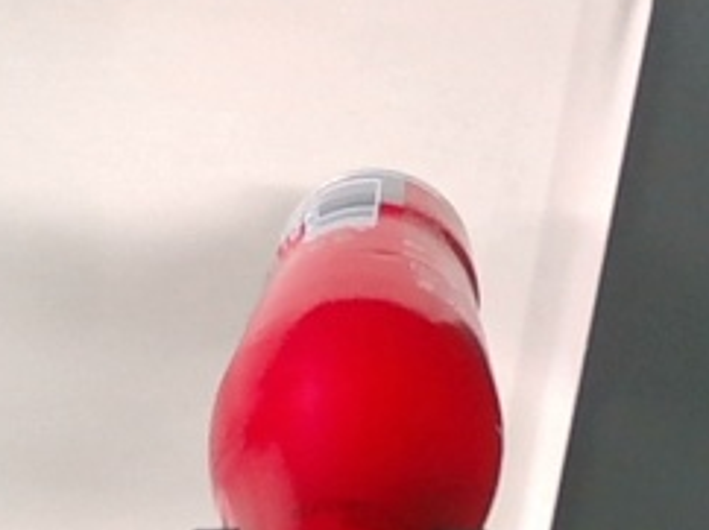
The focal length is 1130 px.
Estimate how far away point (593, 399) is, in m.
0.40
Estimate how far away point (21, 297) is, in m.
0.38
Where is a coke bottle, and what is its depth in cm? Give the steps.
Position in the image: (355, 440)
Endpoints: (224, 513), (484, 513)
Span in the image = 484 - 224 = 260 px
Actual span ≈ 4.0 cm
Depth = focal length × actual span / span in the image = 1130 × 4.0 / 260 = 17.4 cm
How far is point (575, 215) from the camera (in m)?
0.38
